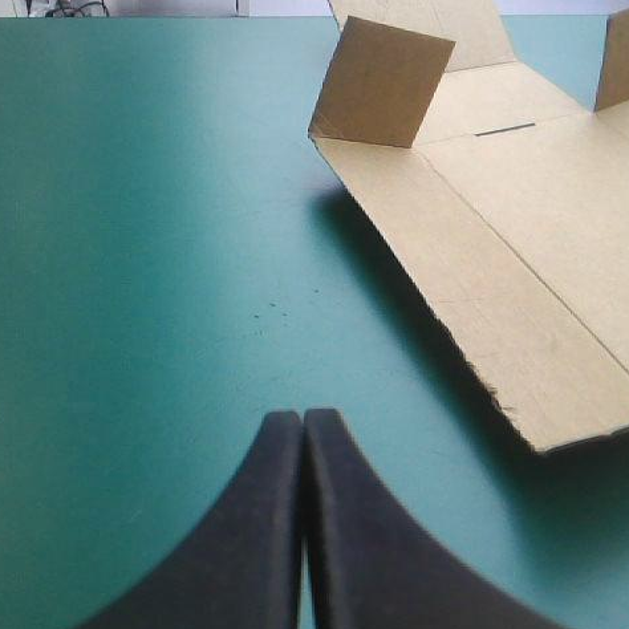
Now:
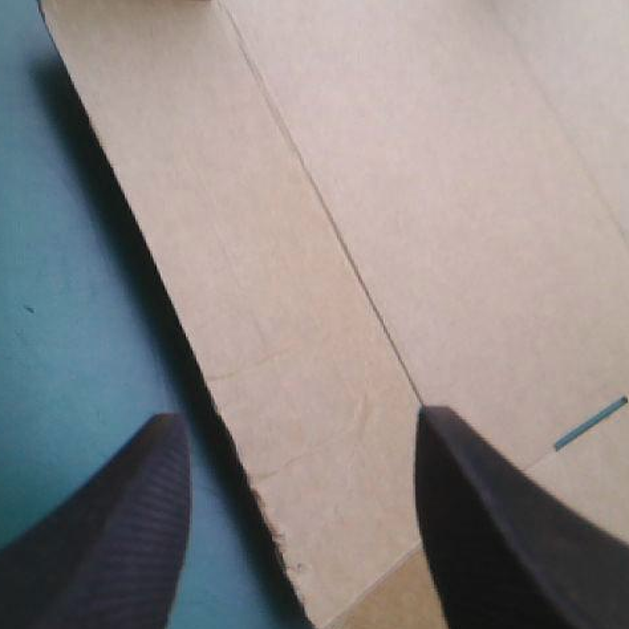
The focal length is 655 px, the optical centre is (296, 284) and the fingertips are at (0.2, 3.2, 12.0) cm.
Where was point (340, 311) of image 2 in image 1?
[523, 288]
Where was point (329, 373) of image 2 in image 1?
[520, 316]
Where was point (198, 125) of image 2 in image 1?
[408, 197]
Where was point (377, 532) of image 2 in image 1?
[577, 409]
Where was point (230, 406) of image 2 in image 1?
[445, 316]
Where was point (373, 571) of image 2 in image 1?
[578, 430]
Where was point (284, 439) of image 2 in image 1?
[489, 341]
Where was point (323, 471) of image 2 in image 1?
[523, 364]
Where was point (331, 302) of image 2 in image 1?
[515, 283]
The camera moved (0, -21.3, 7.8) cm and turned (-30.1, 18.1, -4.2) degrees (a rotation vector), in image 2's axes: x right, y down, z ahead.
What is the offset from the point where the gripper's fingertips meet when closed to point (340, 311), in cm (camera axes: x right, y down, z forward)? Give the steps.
Same point in image 1: (523, 288)
Lens distortion: small
Without the rotation = (523, 288) rotated by (30.1, -18.1, 4.2) degrees = (332, -70)
Parallax in y = -70 − 311 = -381 px
Pixels from centre = -70 − 284 = -354 px
Depth = (focal length × move down − pixels from centre × move ahead) / parallax = (655 × (-21.3) − (-354) × 7.8) / (-381) = (-13951.5 − (-2761.2)) / (-381) = -11190.3 / (-381) = 29.4 cm
Right of the camera = (x − centre x) × depth / focal length = (340 − 296) × 29.4 / 655 = 2.0 cm
Down from the camera = (y − centre y) × depth / focal length = (311 − 284) × 29.4 / 655 = 1.2 cm
Offset = (right, down, depth) − fingertips = (2.0, 1.2, 29.4) − (0.2, 3.2, 12.0) = (1.8, -2.0, 17.4) cm
Would closing now pinch that exact spot? no
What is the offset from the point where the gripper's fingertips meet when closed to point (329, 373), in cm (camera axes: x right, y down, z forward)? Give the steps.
Same point in image 1: (520, 316)
Lens distortion: small
Without the rotation = (520, 316) rotated by (30.1, -18.1, 4.2) degrees = (323, -37)
Parallax in y = -37 − 373 = -410 px
Pixels from centre = -37 − 284 = -321 px
Depth = (focal length × move down − pixels from centre × move ahead) / parallax = (655 × (-21.3) − (-321) × 7.8) / (-410) = (-13951.5 − (-2503.8)) / (-410) = -11447.7 / (-410) = 27.9 cm
Right of the camera = (x − centre x) × depth / focal length = (329 − 296) × 27.9 / 655 = 1.4 cm
Down from the camera = (y − centre y) × depth / focal length = (373 − 284) × 27.9 / 655 = 3.8 cm
Offset = (right, down, depth) − fingertips = (1.4, 3.8, 27.9) − (0.2, 3.2, 12.0) = (1.2, 0.6, 15.9) cm
Would closing now pinch that exact spot? no
